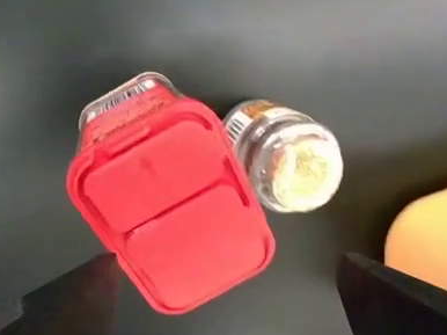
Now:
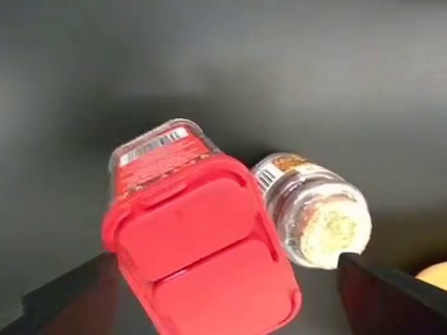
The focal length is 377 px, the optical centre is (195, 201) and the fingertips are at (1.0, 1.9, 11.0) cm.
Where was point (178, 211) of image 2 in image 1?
[142, 158]
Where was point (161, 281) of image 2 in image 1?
[131, 231]
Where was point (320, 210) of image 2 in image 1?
[288, 151]
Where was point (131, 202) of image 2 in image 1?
[93, 150]
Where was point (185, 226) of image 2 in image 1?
[151, 173]
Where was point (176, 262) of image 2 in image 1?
[145, 212]
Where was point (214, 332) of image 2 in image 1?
[190, 280]
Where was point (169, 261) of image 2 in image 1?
[137, 211]
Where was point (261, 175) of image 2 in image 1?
[231, 125]
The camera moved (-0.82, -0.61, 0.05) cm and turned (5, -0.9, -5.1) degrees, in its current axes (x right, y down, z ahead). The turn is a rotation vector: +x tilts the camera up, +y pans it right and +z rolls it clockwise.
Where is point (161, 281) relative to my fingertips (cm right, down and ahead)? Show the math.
In image 1: (131, 231)
Lens distortion: small
Corrected for the turn = (131, 231) rotated by (-5, 0.9, 5.1) degrees = (133, 259)
Shift in x = 133 − 161 = -28 px
Pixels from centre = 133 − 195 = -62 px
Depth = (focal length × move right − pixels from centre × move ahead) ÷ shift = (377 × (-0.82) − (-62) × 0.05) ÷ (-28) = (-309.14 − (-3.1)) ÷ (-28) = -306.04 ÷ (-28) = 10.9 cm
Right of the camera = (x − centre x) × depth ÷ focal length = (161 − 195) × 10.9 ÷ 377 = -1.0 cm
Down from the camera = (y − centre y) × depth ÷ focal length = (281 − 201) × 10.9 ÷ 377 = 2.3 cm
Offset = (right, down, depth) − fingertips = (-1.0, 2.3, 10.9) − (1.0, 1.9, 11.0) = (-2.0, 0.4, -0.1) cm
Between the fingers? yes
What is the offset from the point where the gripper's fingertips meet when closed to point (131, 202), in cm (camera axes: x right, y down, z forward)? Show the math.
In image 1: (93, 150)
Lens distortion: small
Corrected for the turn = (93, 150) rotated by (-5, 0.9, 5.1) degrees = (104, 175)
Shift in x = 104 − 131 = -27 px
Pixels from centre = 104 − 195 = -91 px
Depth = (focal length × move right − pixels from centre × move ahead) ÷ shift = (377 × (-0.82) − (-91) × 0.05) ÷ (-27) = (-309.14 − (-4.55)) ÷ (-27) = -304.59 ÷ (-27) = 11.3 cm
Right of the camera = (x − centre x) × depth ÷ focal length = (131 − 195) × 11.3 ÷ 377 = -1.9 cm
Down from the camera = (y − centre y) × depth ÷ focal length = (202 − 201) × 11.3 ÷ 377 = 0.0 cm
Offset = (right, down, depth) − fingertips = (-1.9, 0.0, 11.3) − (1.0, 1.9, 11.0) = (-2.9, -1.9, 0.3) cm
Between the fingers? maybe
